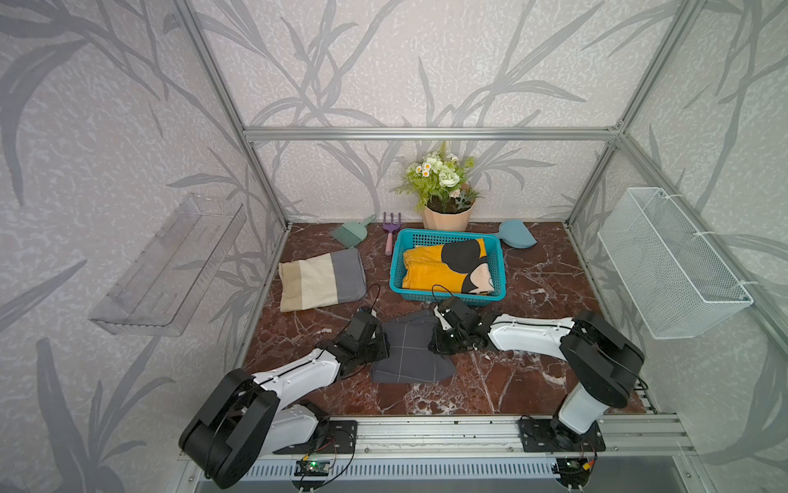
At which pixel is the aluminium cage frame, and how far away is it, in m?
(777, 313), 0.558 m
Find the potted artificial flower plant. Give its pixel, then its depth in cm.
(437, 187), 92.3 cm
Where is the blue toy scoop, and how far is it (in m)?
(515, 233), 1.191 m
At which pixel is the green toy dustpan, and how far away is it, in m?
(350, 235), 1.184 m
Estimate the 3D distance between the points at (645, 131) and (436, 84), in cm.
62.7
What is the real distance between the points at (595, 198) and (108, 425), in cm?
146.5
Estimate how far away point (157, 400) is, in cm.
67.1
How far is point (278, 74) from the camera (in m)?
0.845
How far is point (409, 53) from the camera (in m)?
0.812
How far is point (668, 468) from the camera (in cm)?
72.0
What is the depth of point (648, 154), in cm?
87.7
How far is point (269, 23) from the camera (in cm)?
75.6
